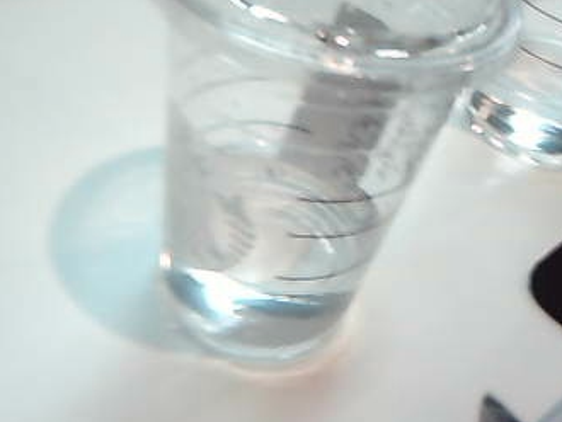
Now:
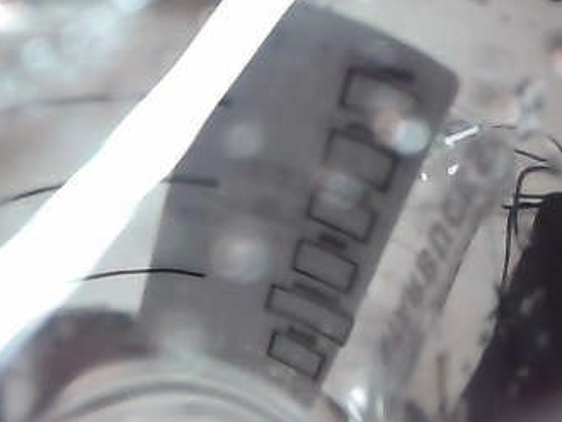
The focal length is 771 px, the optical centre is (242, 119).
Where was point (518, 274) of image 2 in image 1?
out of view
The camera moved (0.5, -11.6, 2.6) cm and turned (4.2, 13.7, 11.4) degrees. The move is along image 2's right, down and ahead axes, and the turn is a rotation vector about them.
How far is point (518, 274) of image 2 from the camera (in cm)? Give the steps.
Match in image 1: out of view, so can't triangulate
Depth by eye: about 46.8 cm
